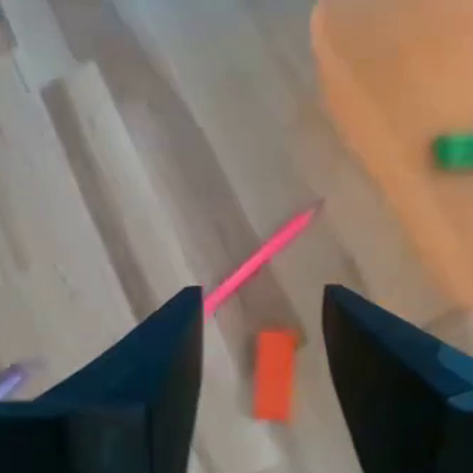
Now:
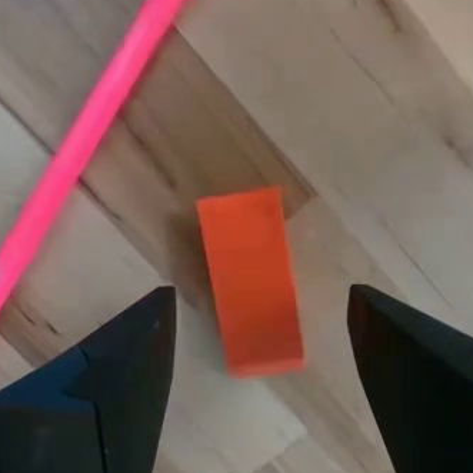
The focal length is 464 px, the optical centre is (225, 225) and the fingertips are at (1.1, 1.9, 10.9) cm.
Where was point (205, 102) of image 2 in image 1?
[272, 291]
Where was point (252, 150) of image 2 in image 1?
[286, 314]
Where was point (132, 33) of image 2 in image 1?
[253, 257]
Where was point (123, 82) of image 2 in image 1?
[243, 275]
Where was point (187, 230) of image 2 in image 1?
[252, 345]
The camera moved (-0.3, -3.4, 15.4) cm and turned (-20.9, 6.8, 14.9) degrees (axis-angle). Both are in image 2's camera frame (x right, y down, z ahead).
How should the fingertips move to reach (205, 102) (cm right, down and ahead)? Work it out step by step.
In image 1: (272, 291)
Lens distortion: small
Without the rotation = (272, 291) rotated by (20.9, -6.8, -14.9) degrees = (210, 114)
Disparity in y = 114 − 102 = 12 px
Pixels from centre = 114 − 225 = -111 px
Depth = (focal length × move down − pixels from centre × move ahead) ÷ disparity = (464 × (-3.4) − (-111) × 15.4) ÷ 12 = (-1577.6 − (-1709.4)) ÷ 12 = 131.8 ÷ 12 = 11.0 cm
Right of the camera = (x − centre x) × depth ÷ focal length = (205 − 225) × 11.0 ÷ 464 = -0.5 cm
Down from the camera = (y − centre y) × depth ÷ focal length = (102 − 225) × 11.0 ÷ 464 = -2.9 cm
Offset = (right, down, depth) − fingertips = (-0.5, -2.9, 11.0) − (1.1, 1.9, 10.9) = (-1.6, -4.8, 0.1) cm
Is that point where the fingertips would close? no
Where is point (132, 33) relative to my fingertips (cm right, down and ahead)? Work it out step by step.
In image 1: (253, 257)
Lens distortion: small
Without the rotation = (253, 257) rotated by (20.9, -6.8, -14.9) degrees = (183, 84)
Disparity in x = 183 − 132 = 51 px
Pixels from centre = 183 − 225 = -42 px
Depth = (focal length × move right − pixels from centre × move ahead) ÷ disparity = (464 × (-0.3) − (-42) × 15.4) ÷ 51 = (-139.2 − (-646.8)) ÷ 51 = 507.6 ÷ 51 = 10.0 cm
Right of the camera = (x − centre x) × depth ÷ focal length = (132 − 225) × 10.0 ÷ 464 = -2.0 cm
Down from the camera = (y − centre y) × depth ÷ focal length = (33 − 225) × 10.0 ÷ 464 = -4.1 cm
Offset = (right, down, depth) − fingertips = (-2.0, -4.1, 10.0) − (1.1, 1.9, 10.9) = (-3.1, -6.0, -0.9) cm
Is that point where the fingertips would close? no
